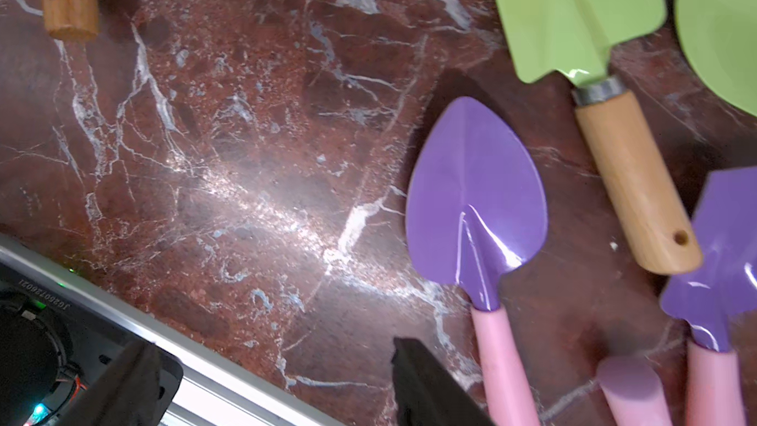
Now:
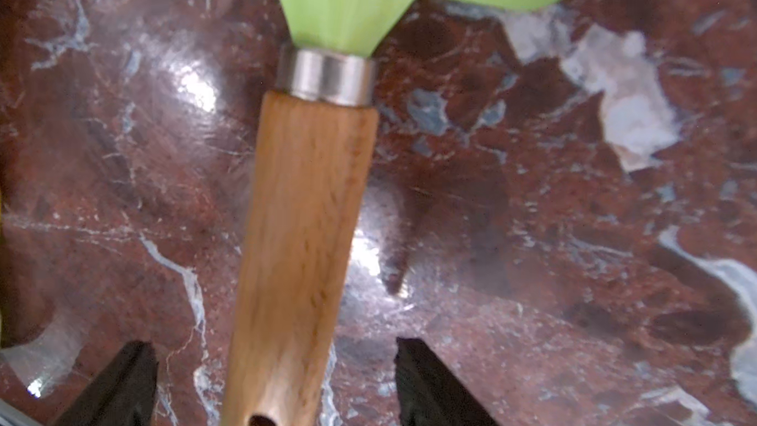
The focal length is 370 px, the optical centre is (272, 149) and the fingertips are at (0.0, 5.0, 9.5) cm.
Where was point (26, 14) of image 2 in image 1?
out of view
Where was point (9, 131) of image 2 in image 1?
out of view
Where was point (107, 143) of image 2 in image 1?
out of view
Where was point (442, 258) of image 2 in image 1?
out of view
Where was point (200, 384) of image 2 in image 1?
[79, 115]
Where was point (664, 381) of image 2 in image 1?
out of view
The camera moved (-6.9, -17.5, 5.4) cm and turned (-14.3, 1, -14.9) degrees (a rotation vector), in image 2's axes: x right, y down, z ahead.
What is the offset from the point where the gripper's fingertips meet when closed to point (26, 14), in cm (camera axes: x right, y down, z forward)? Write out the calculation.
In image 1: out of view, so can't triangulate
Estimated depth: about 8.4 cm
Right of the camera: about -5.6 cm
Down from the camera: about -2.9 cm
From the fingertips = (right, down, depth) - fingertips = (-5.6, -2.9, 8.4) - (0.0, 5.0, 9.5) = (-5.6, -7.9, -1.1) cm
Between the fingers? no
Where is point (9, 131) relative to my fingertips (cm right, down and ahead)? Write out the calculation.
In image 1: out of view, so can't triangulate
Estimated depth: about 9.9 cm
Right of the camera = (x - centre x) * depth / focal length = (9 - 272) * 9.9 / 370 = -7.0 cm
Down from the camera = (y - centre y) * depth / focal length = (131 - 149) * 9.9 / 370 = -0.5 cm
From the fingertips = (right, down, depth) - fingertips = (-7.0, -0.5, 9.9) - (0.0, 5.0, 9.5) = (-7.0, -5.5, 0.4) cm
Between the fingers? no
